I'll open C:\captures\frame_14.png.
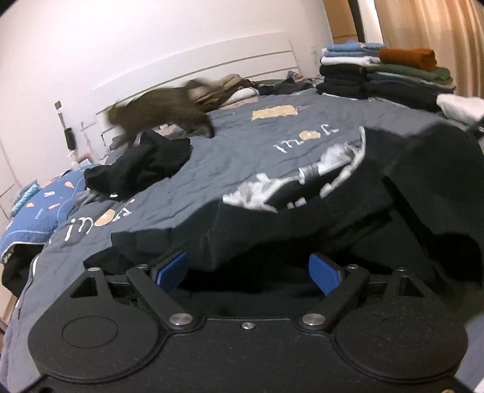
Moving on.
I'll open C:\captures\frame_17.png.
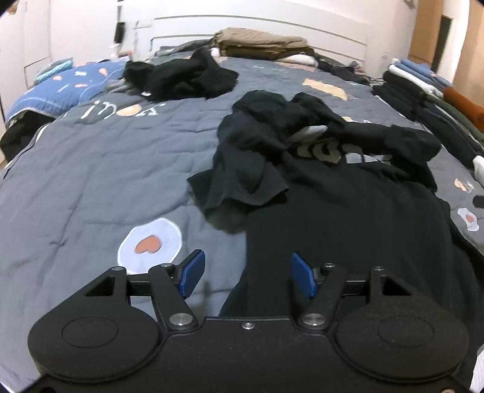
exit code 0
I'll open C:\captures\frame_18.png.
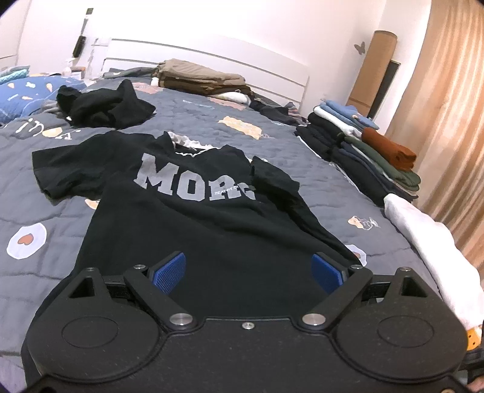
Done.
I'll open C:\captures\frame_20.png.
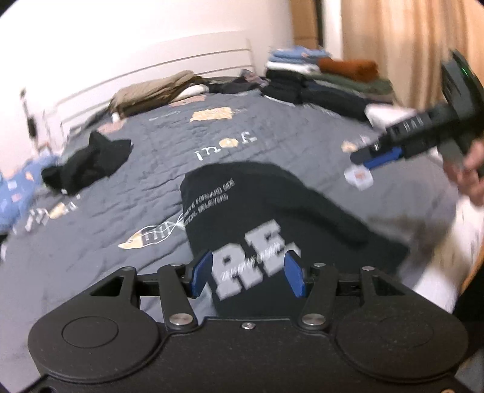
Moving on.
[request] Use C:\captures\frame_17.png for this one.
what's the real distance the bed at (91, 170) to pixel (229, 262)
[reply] ~0.9 ft.
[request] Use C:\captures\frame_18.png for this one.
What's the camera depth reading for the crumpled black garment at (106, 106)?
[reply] ~1.7 ft.
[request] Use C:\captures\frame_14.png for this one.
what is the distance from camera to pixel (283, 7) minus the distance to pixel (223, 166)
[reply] ~3.3 ft.
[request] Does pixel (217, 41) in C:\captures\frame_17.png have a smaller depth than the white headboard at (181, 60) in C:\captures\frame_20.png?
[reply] Yes.
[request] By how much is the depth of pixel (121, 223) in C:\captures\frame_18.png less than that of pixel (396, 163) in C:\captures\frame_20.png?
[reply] 0.7 ft.
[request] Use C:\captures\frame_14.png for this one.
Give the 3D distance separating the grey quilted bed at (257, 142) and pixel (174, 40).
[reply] ~4.9 ft.
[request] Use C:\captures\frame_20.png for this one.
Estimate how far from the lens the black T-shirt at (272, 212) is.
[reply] ~1.1 ft.
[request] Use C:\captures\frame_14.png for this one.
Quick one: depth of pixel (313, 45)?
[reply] ~5.8 ft.
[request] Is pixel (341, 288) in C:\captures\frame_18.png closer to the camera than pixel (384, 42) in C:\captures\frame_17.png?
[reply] Yes.
